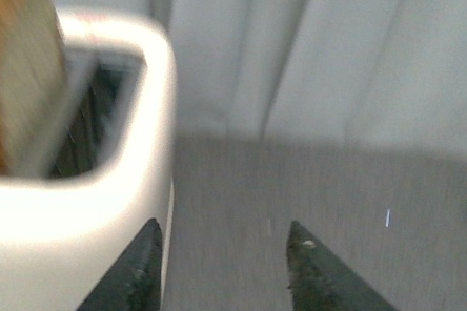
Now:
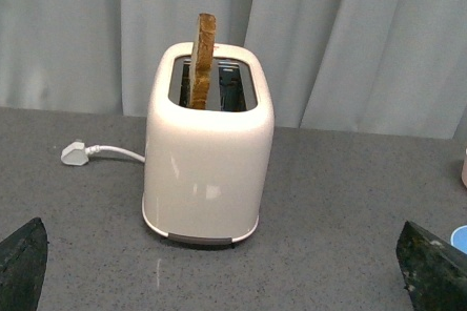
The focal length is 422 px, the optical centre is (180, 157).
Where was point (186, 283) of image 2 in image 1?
out of view
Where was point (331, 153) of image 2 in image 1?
[301, 183]
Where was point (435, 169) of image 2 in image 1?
[452, 212]
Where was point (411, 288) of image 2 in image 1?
on the gripper
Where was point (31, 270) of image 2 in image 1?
on the gripper
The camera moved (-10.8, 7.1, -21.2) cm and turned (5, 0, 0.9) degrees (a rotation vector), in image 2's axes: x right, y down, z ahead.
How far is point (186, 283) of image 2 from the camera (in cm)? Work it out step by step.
Match in image 1: out of view, so can't triangulate
Depth ≈ 43.6 cm
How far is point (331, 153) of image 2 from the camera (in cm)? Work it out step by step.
Match in image 1: (301, 183)
Lens distortion: small
Without the rotation = (301, 183) rotated by (-5, 0, -0.9) degrees = (303, 218)
Parallax in y = 218 - 153 = 65 px
Pixels from centre = 218 - 157 = 61 px
Depth = (focal length * move down - pixels from centre * move ahead) / parallax = (422 * 7.1 - 61 * (-21.2)) / 65 = (2996.2 - (-1293.2)) / 65 = 4289.4 / 65 = 66.0 cm
